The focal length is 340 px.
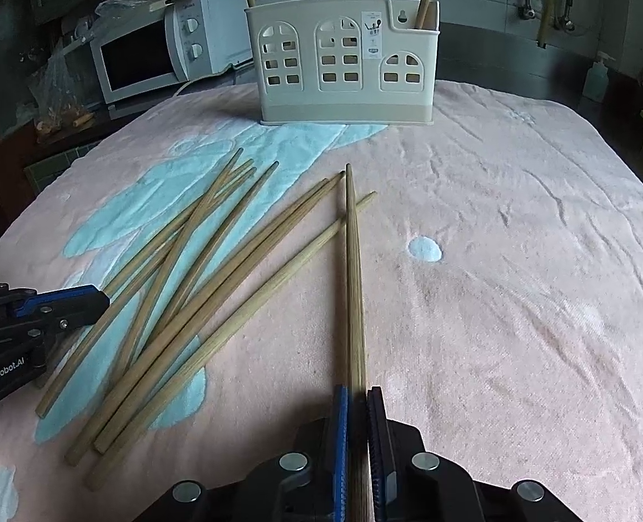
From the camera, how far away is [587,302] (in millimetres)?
149

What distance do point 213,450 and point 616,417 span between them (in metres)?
0.179

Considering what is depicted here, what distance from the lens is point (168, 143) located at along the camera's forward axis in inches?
14.88

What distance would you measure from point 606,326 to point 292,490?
0.580 ft

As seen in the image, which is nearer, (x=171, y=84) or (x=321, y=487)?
(x=321, y=487)

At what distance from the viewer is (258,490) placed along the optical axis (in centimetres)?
6.3

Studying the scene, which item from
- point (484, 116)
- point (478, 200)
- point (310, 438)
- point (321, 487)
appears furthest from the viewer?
point (484, 116)

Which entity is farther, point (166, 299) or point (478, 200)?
point (478, 200)

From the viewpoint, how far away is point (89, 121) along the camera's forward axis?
80.7 cm

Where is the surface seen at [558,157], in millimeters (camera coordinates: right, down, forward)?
(241, -119, 284)

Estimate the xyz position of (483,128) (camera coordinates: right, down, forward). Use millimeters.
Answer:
(176, -155, 334)

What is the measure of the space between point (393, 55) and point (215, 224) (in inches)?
9.33

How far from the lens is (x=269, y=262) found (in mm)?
194

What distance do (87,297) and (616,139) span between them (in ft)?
2.439

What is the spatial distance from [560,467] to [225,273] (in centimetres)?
19.2

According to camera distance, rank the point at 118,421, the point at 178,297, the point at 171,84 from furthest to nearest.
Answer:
the point at 171,84
the point at 178,297
the point at 118,421

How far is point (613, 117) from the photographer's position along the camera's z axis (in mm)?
554

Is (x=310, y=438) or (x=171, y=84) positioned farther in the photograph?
(x=171, y=84)

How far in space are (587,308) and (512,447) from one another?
98 mm

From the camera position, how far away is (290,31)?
29.3 centimetres

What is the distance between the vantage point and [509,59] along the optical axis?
83.2 centimetres

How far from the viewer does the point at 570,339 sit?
0.440ft

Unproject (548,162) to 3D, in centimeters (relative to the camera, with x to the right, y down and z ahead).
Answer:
(21.7, -10.6, 27.4)
